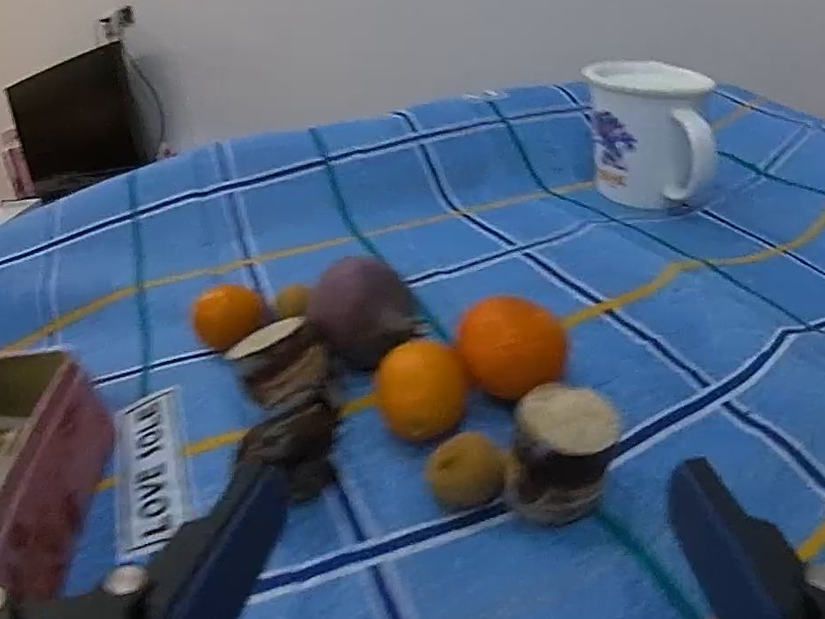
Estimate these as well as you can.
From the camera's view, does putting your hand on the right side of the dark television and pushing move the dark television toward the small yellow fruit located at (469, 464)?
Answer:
No.
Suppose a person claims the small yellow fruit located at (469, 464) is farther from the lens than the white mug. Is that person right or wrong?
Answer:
Wrong.
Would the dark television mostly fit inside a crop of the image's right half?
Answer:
No.
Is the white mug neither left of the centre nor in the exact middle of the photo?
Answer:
Yes.
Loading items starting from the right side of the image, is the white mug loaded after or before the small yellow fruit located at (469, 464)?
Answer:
Before.
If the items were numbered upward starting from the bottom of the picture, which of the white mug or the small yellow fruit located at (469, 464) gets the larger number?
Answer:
The white mug.
